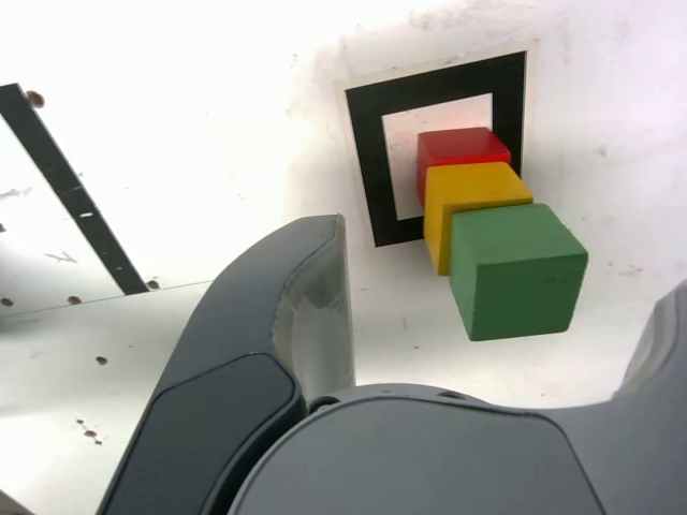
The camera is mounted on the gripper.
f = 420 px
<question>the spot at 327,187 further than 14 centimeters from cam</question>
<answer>yes</answer>
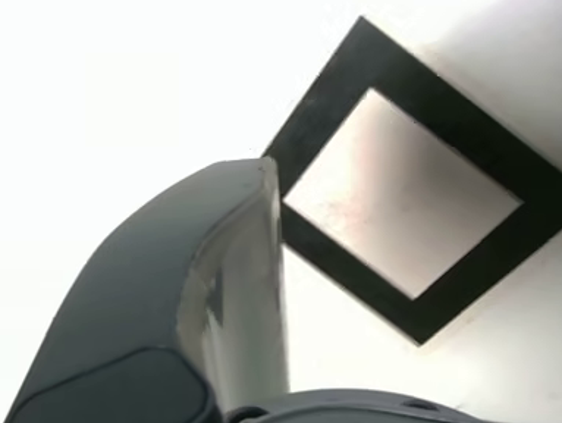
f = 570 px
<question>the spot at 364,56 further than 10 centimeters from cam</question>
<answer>yes</answer>
